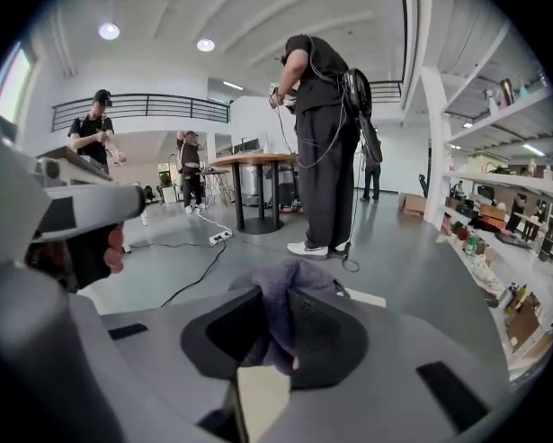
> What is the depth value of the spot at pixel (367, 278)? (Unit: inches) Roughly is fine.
28
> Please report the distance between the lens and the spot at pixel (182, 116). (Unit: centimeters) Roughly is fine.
335
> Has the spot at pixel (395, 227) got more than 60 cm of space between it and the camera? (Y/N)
Y
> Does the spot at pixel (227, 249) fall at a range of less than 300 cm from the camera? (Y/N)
Y
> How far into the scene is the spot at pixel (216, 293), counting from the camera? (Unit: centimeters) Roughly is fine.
65
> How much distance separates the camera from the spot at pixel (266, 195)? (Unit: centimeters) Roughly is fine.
216
